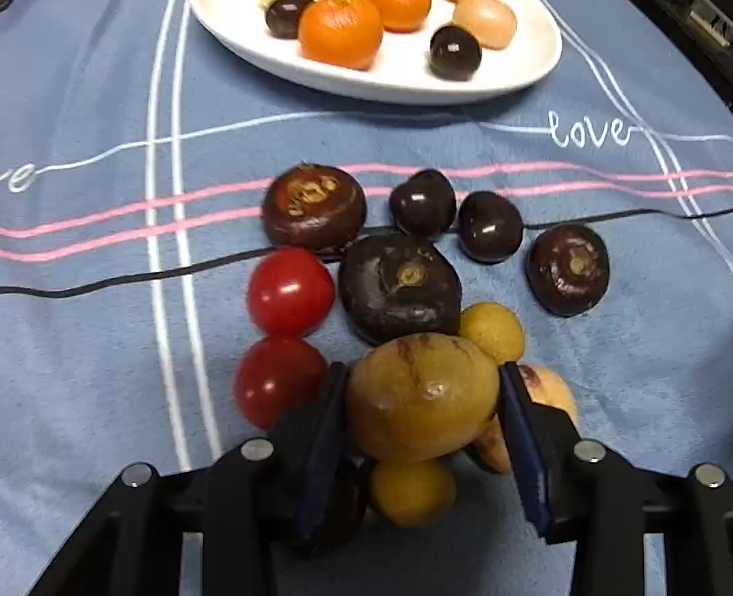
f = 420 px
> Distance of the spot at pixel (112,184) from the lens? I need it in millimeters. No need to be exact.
about 165 millimeters
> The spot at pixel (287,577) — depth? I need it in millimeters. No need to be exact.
about 116 millimeters
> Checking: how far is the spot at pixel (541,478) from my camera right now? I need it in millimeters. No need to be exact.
about 72 millimeters
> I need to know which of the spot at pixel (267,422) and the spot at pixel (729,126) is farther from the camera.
the spot at pixel (729,126)
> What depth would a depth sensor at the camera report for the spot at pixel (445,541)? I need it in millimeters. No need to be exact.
about 128 millimeters
